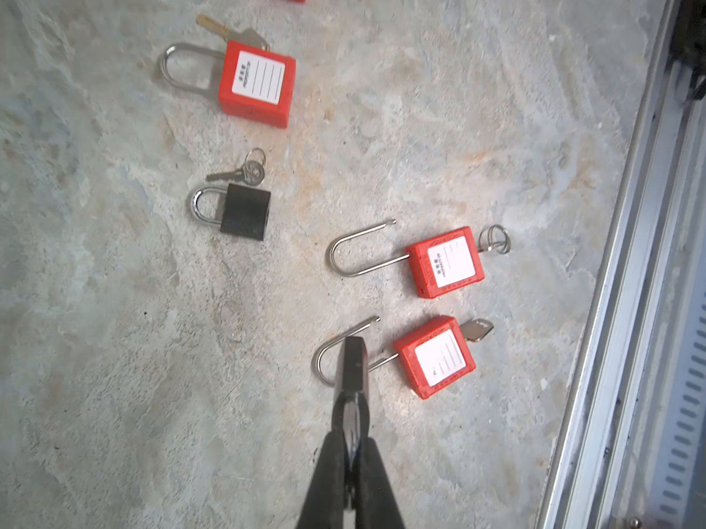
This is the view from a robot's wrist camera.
| the small black padlock at pixel (245, 214) physical width | 3.1 cm |
| the red padlock at pixel (257, 73) range from camera | 20.6 cm |
| length (the small black padlock at pixel (245, 214)) | 5.3 cm |
